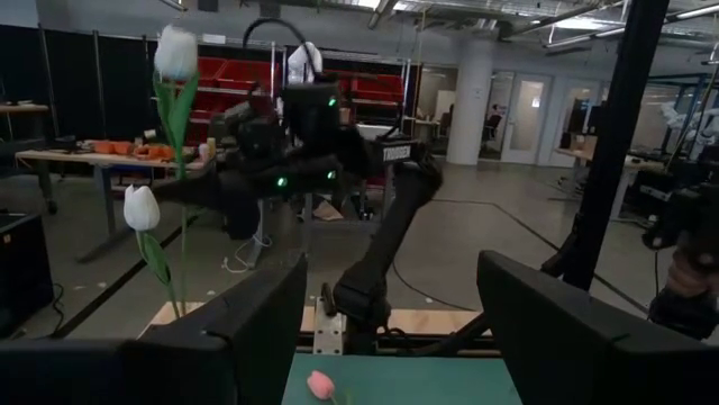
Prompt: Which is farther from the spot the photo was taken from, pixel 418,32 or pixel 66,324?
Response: pixel 418,32

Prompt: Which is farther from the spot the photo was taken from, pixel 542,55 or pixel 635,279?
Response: pixel 542,55

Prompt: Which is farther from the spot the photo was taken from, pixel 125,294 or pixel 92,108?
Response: pixel 92,108

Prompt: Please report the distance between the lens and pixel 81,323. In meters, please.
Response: 2.03 meters

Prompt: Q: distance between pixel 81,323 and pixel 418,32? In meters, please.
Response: 5.02 meters

